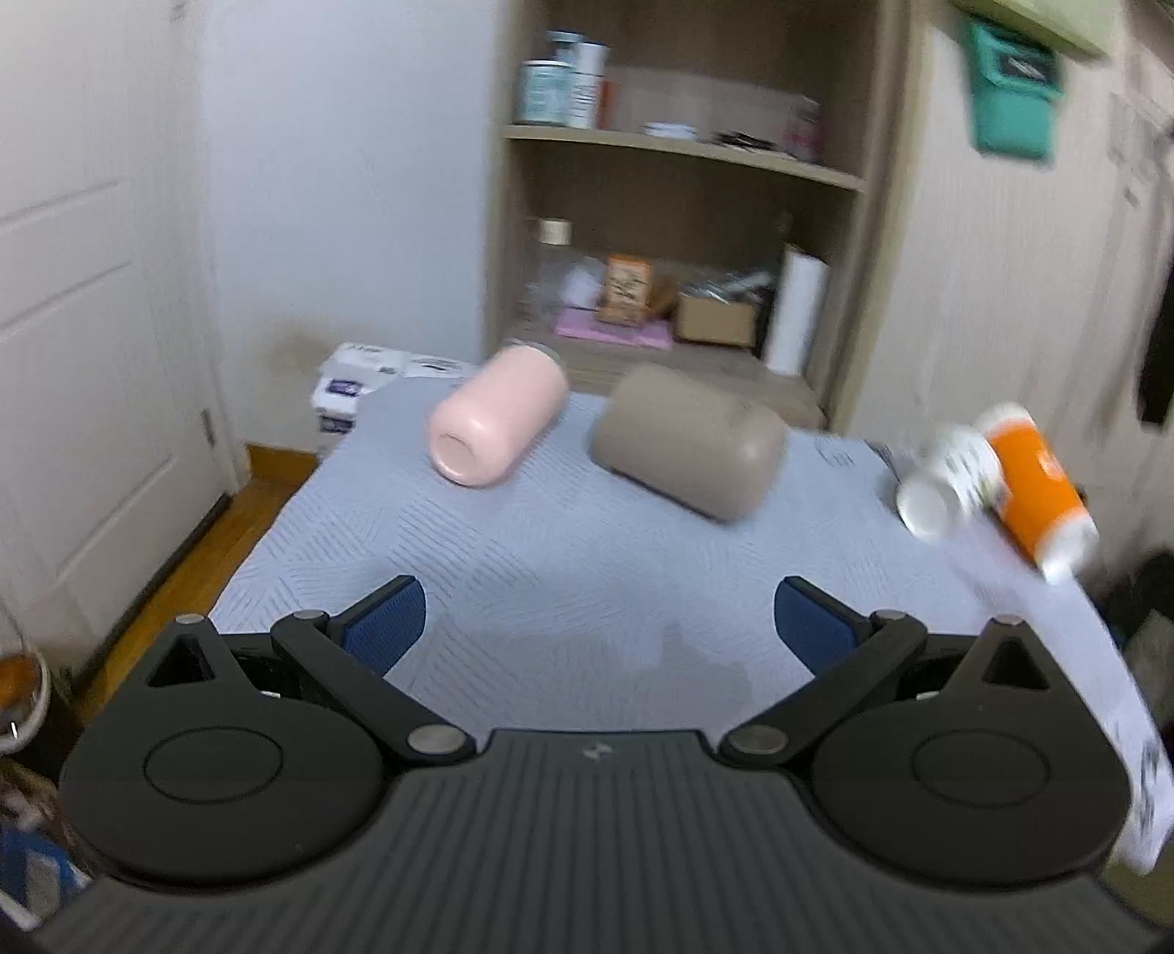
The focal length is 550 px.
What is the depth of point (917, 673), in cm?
8.1
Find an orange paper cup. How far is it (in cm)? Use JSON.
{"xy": [1045, 514], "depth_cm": 30.4}
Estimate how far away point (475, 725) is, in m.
0.200
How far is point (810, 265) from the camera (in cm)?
69.5
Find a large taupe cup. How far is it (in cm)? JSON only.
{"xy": [703, 445], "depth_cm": 31.1}
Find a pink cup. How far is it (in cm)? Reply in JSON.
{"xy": [483, 428], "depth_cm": 31.2}
